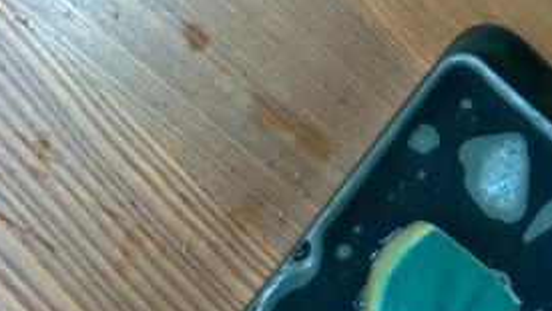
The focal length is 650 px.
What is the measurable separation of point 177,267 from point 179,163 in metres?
0.051

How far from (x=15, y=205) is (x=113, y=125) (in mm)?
58

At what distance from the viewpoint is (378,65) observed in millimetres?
342

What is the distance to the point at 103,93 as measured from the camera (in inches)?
12.82

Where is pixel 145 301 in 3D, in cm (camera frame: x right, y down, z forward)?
(-6.2, 7.1, 32.3)

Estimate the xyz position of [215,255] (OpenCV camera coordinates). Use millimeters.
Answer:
(-29, 50, 327)

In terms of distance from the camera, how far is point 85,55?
0.326 meters

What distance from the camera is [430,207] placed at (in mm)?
337

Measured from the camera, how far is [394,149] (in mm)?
337

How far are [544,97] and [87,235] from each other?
0.248 metres

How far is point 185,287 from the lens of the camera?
0.325 m

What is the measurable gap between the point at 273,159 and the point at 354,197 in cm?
4.5

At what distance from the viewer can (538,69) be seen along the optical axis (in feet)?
1.136

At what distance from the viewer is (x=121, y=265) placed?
0.323 meters

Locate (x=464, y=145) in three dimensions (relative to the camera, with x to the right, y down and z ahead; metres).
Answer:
(0.101, -0.005, 0.340)

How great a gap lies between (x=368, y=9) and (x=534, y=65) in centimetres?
9.7

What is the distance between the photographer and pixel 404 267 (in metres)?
0.325

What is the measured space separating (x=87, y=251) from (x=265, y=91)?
11.6cm
